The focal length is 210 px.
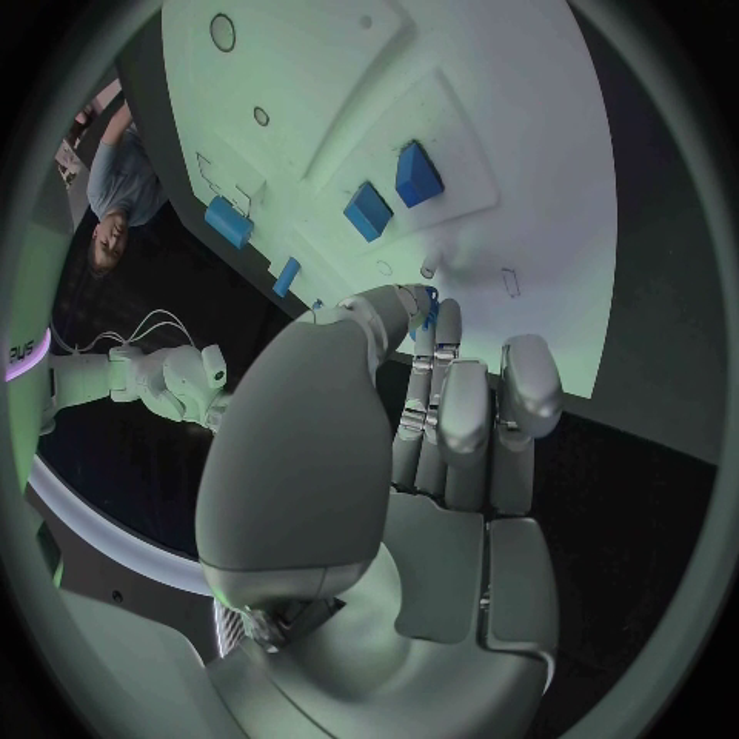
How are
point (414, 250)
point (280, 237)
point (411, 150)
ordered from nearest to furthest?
point (411, 150) → point (414, 250) → point (280, 237)

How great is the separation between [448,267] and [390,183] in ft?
0.20

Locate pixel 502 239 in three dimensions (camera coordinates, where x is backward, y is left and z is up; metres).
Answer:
(-0.088, -0.068, 0.054)

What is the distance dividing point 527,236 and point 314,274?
210mm

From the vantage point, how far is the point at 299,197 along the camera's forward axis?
0.14m

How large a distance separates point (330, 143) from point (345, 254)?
0.313 feet

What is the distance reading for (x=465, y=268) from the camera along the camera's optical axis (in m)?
0.12

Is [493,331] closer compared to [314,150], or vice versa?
[314,150]

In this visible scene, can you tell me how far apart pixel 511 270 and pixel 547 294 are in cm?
2.5

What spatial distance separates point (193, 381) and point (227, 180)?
262mm

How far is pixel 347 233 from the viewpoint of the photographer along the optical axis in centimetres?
14.9

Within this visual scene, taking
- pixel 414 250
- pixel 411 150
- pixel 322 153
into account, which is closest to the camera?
pixel 411 150

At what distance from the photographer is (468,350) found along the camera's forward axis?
0.20 m

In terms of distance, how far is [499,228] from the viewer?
0.08 m

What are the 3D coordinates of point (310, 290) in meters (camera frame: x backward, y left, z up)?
(-0.279, 0.088, 0.090)

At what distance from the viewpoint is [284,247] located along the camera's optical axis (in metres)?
0.21

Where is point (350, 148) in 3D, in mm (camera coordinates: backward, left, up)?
(-87, 12, 94)

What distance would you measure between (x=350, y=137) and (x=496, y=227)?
83 millimetres

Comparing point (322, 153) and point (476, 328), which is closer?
point (322, 153)

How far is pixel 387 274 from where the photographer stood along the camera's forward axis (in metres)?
0.18

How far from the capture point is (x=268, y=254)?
0.28 meters

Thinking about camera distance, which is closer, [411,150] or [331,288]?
[411,150]

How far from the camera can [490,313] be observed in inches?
5.52
